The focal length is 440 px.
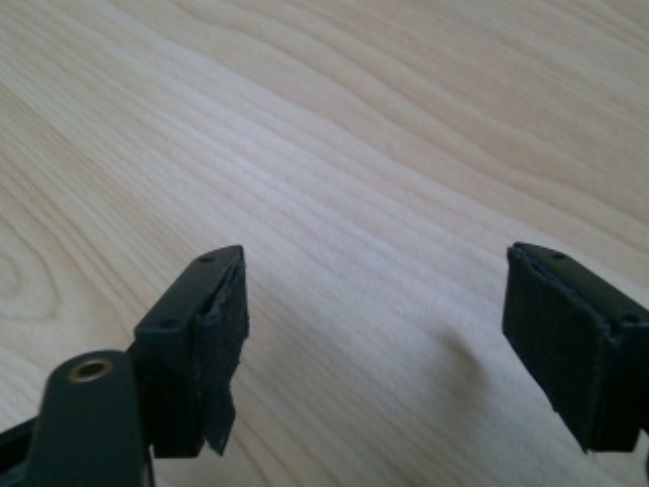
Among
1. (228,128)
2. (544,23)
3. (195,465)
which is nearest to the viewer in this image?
(195,465)

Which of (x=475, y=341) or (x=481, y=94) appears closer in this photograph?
(x=475, y=341)

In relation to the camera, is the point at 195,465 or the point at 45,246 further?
the point at 45,246

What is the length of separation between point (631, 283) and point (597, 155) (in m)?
0.047

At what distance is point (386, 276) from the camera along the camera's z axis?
0.127 meters

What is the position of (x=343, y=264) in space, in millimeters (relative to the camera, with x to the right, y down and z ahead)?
(6, 6, 129)

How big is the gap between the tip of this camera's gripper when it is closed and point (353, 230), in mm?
24

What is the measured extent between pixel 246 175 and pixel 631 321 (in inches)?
4.35

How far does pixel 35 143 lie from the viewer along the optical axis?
14.6 centimetres

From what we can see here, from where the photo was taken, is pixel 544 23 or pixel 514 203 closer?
pixel 514 203

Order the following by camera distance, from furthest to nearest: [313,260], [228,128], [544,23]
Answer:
[544,23] → [228,128] → [313,260]

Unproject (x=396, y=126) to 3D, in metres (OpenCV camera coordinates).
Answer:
(0.025, -0.040, 0.151)

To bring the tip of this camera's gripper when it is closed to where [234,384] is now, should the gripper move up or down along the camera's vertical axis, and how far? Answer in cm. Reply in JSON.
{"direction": "down", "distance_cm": 3.0}

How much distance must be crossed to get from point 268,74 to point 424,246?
8.6 cm

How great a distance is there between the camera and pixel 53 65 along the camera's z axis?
0.530 feet

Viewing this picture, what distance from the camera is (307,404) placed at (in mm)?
112

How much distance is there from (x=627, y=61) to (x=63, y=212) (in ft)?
0.688

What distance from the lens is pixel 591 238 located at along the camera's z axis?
132mm

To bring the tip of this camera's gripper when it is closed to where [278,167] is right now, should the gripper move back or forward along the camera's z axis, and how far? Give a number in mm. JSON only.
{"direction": "forward", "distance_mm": 31}

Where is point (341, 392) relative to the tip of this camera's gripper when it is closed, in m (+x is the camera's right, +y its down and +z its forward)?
(-0.008, 0.032, 0.002)

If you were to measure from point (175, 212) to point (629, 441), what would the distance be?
12.3 cm

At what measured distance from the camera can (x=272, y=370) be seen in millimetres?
116

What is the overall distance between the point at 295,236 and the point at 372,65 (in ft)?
0.250

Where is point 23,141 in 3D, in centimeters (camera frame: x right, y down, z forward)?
(-9.8, -3.3, 14.6)

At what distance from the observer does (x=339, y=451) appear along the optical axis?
107 millimetres

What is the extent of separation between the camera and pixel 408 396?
0.371 ft

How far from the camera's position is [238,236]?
13.3 centimetres
